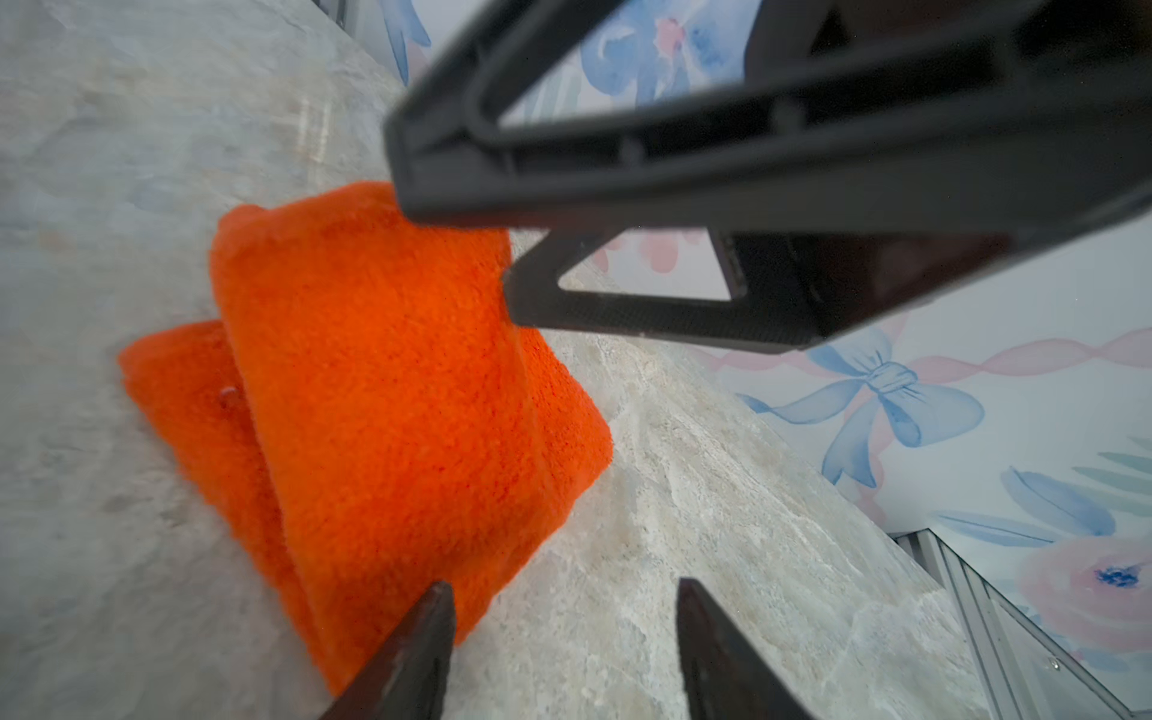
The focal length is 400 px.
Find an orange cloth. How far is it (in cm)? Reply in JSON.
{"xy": [393, 443], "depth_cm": 10.6}
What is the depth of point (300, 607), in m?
0.116
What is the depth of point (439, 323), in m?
0.108
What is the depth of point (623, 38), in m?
0.304
